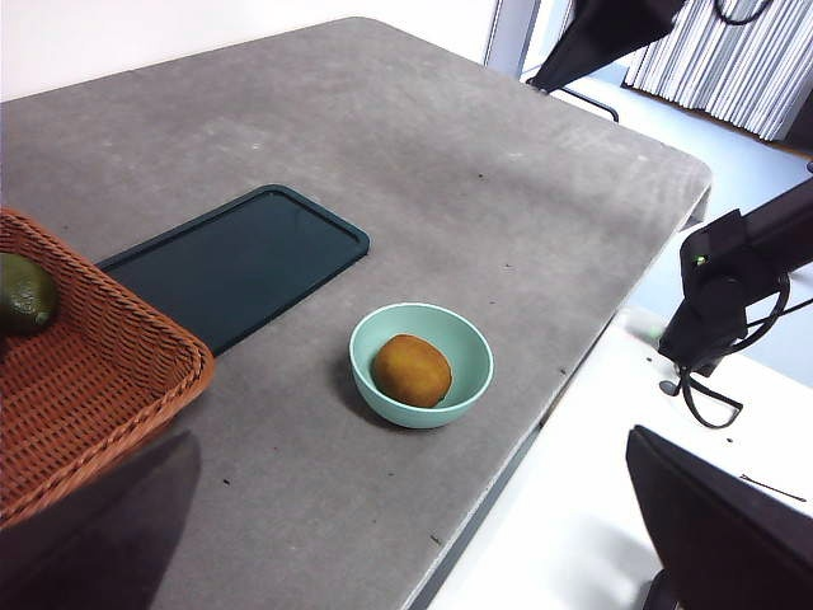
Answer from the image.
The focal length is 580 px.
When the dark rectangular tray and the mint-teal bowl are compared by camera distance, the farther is the dark rectangular tray.
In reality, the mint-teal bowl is 117 mm wide.
